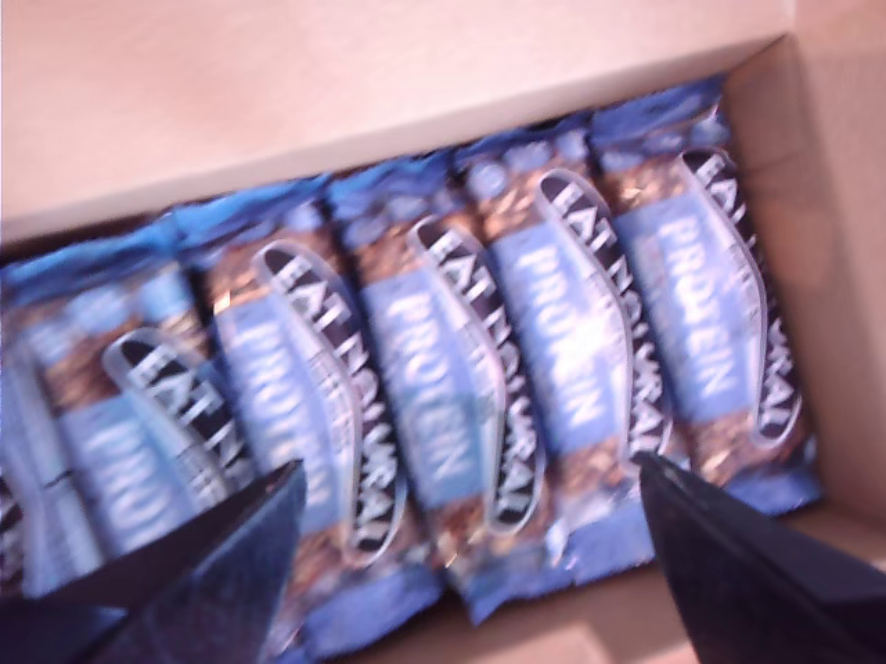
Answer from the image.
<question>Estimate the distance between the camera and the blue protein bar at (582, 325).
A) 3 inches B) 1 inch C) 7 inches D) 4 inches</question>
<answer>C</answer>
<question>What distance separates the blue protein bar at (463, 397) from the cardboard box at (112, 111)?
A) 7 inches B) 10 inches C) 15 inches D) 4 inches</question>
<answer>D</answer>
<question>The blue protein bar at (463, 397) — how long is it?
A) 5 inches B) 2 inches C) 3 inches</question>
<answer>A</answer>
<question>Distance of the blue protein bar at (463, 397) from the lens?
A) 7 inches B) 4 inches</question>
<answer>A</answer>
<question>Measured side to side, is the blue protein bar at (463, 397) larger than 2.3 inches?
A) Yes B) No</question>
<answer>B</answer>
